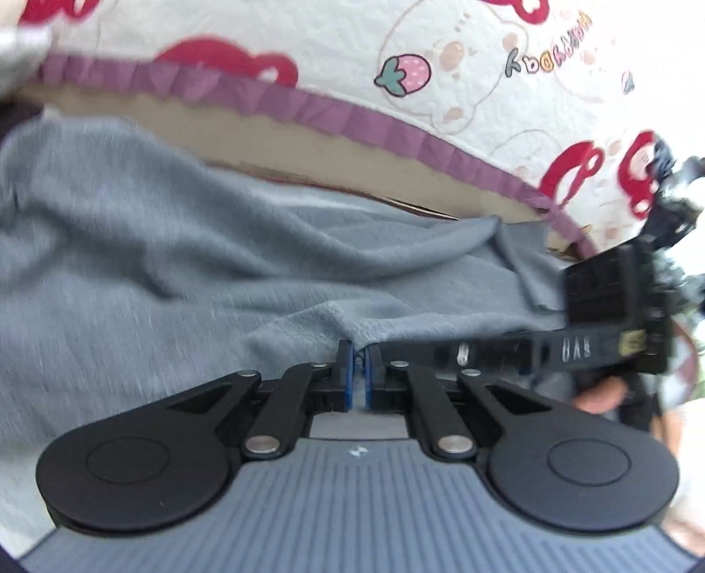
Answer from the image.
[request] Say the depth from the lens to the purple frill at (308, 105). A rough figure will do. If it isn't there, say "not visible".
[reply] 38 centimeters.
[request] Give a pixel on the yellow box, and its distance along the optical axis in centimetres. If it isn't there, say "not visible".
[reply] not visible
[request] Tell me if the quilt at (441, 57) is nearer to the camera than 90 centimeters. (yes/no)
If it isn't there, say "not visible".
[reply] Yes.
